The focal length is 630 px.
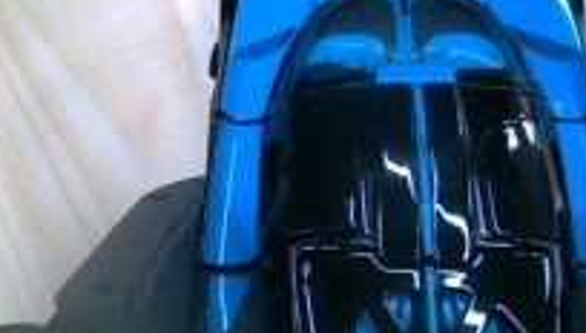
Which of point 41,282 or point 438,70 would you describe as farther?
point 41,282

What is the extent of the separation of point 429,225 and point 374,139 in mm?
13

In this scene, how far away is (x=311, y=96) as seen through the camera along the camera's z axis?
84mm

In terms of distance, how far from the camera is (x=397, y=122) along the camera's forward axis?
0.079m

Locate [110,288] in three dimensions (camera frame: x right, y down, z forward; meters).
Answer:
(-0.019, 0.013, 0.068)

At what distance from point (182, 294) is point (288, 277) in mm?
13

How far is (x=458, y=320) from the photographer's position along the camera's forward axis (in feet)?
0.234

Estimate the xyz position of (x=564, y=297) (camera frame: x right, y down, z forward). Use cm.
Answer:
(3.3, 1.6, 7.3)

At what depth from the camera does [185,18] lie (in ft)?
0.529

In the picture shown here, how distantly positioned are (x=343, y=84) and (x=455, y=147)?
1.7 centimetres

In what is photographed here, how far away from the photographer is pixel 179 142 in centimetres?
14.7

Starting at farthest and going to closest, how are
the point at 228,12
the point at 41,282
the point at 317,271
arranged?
the point at 41,282 → the point at 228,12 → the point at 317,271

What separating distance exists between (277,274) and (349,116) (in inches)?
0.88

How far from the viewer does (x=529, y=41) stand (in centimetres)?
8.9

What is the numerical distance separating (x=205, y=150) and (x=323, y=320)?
7.8 centimetres

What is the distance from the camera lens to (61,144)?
0.149 meters

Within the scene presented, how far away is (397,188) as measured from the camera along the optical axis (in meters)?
0.077

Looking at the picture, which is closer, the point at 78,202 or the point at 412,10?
the point at 412,10

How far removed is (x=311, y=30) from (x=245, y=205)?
0.088 ft

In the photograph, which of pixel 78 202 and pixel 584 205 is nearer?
pixel 584 205

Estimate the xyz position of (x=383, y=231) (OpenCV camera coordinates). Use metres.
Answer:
(0.011, 0.008, 0.075)

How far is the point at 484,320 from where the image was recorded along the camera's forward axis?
7.1 cm

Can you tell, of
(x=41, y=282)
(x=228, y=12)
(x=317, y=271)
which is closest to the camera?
(x=317, y=271)
